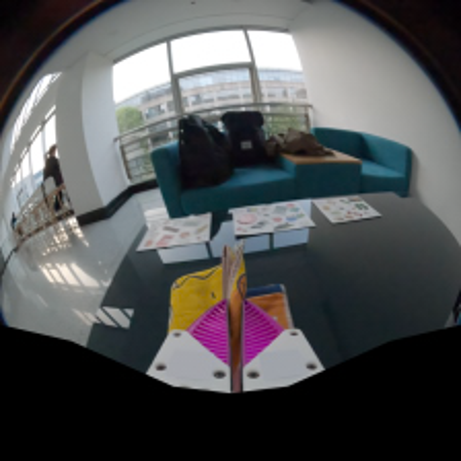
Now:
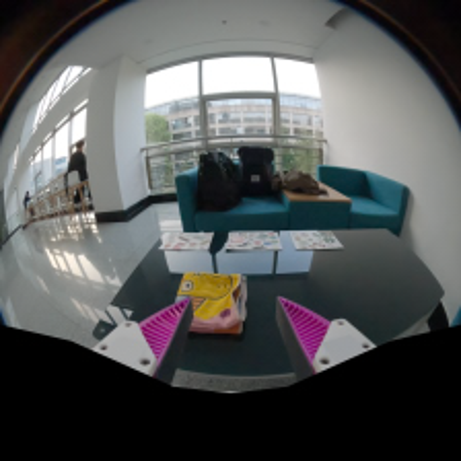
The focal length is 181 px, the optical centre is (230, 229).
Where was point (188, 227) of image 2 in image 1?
[174, 211]
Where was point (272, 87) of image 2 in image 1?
[248, 57]
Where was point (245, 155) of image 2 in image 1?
[231, 120]
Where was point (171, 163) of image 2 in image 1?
[149, 150]
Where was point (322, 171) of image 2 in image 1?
[317, 134]
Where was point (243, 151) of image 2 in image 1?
[228, 116]
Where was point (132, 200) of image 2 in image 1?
[112, 195]
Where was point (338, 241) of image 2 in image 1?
[371, 208]
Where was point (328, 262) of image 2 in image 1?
[374, 235]
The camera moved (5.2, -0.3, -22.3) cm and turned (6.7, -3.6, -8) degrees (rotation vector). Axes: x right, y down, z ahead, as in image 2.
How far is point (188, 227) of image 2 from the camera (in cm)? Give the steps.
Same point in image 1: (174, 211)
Lens distortion: small
With the camera's turn undone = (174, 211) rotated by (-6.7, 3.6, 8) degrees = (188, 226)
Parallax in y = 226 - 227 = -1 px, too small to triangulate
Depth by eye ≈ 117.3 cm
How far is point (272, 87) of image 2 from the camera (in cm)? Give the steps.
Same point in image 1: (248, 57)
Lens distortion: too large to triangulate
Depth by eye ≈ 229.3 cm
